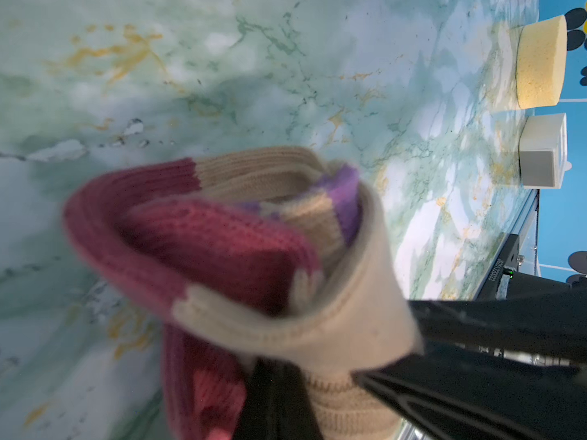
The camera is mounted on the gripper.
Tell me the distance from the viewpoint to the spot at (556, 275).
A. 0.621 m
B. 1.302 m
A.
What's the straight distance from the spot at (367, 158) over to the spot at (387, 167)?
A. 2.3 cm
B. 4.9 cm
A.
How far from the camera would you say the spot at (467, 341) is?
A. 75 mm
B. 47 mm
A.
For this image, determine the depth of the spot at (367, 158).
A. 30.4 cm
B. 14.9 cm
B.
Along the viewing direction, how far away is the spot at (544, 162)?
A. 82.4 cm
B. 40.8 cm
B.
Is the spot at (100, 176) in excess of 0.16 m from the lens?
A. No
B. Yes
A.
